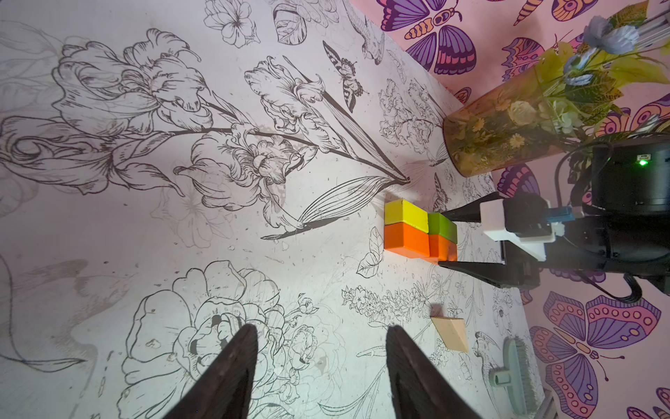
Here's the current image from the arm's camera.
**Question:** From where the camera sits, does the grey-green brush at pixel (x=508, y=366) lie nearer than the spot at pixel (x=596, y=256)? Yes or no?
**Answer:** No

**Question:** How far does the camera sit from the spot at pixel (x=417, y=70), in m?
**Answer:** 0.512 m

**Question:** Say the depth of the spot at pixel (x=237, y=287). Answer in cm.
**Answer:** 18.2 cm

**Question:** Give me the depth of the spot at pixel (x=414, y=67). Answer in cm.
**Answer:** 50.6 cm

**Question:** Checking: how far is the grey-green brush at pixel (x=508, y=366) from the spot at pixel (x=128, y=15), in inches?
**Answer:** 28.1 in

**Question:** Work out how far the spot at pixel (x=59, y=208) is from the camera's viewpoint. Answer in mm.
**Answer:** 132 mm

